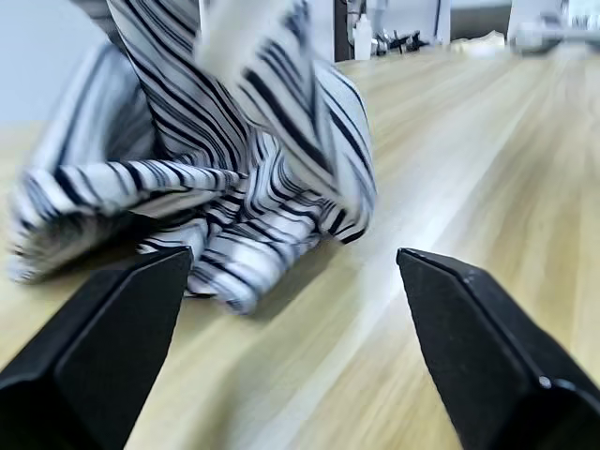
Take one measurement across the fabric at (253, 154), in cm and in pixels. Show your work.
True span ≈ 15.1 cm
Opposite edges: (51, 124), (371, 172)
Span in pixels = √((371 - 51)² + (172 - 124)²) = 324 px
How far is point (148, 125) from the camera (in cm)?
16.6
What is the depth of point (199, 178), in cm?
14.8
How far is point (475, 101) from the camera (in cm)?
42.8
